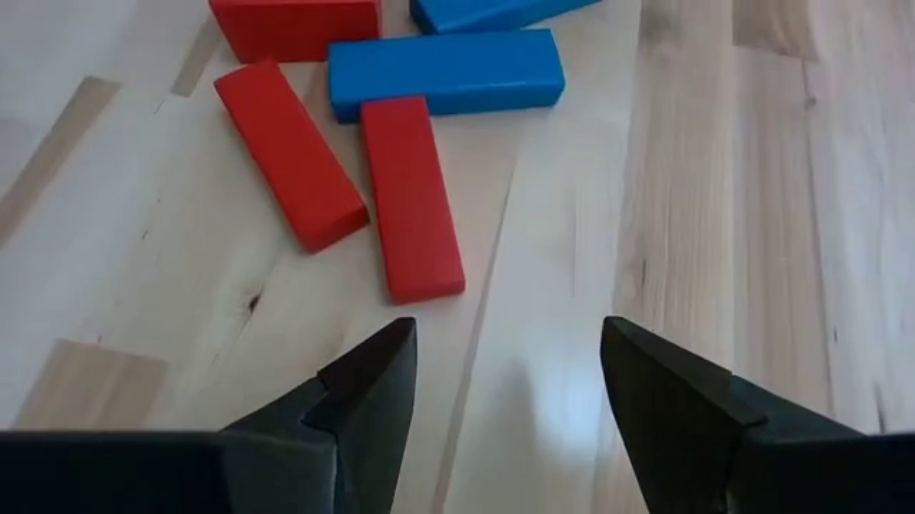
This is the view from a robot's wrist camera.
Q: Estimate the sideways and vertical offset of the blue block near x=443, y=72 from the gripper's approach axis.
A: Left: 20 mm, up: 61 mm.
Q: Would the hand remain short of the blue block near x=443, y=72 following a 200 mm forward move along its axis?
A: No.
